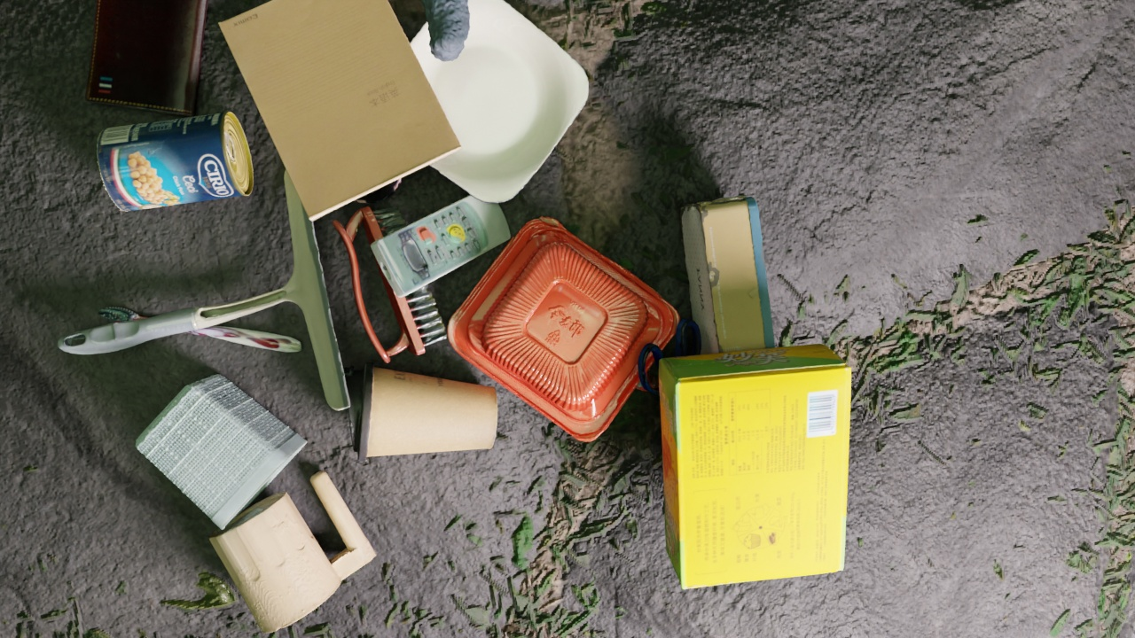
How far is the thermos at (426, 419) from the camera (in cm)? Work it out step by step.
Edge pixels: (358, 414), (498, 414)
Physical span parallel to the image plane ~ 13.3 cm
Span in the image = 498 - 358 = 140 px
Focal length ~ 810 px
Depth = focal length * physical span / span in the image = 810 * 13.3 / 140 = 77.0 cm
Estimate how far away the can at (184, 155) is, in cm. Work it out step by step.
Edge pixels: (100, 172), (250, 151)
Physical span parallel to the image plane ~ 13.6 cm
Span in the image = sqrt((250 - 100)**2 + (172 - 151)**2) = 151 px
Depth = focal length * physical span / span in the image = 810 * 13.6 / 151 = 73.0 cm
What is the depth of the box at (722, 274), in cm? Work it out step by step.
Edge pixels: (719, 198), (738, 351)
Physical span parallel to the image plane ~ 14.9 cm
Span in the image = sqrt((738 - 719)**2 + (351 - 198)**2) = 154 px
Depth = focal length * physical span / span in the image = 810 * 14.9 / 154 = 78.4 cm
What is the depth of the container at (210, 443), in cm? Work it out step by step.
Edge pixels: (173, 398), (265, 487)
Physical span parallel to the image plane ~ 11.9 cm
Span in the image = sqrt((265 - 173)**2 + (487 - 398)**2) = 128 px
Depth = focal length * physical span / span in the image = 810 * 11.9 / 128 = 75.3 cm
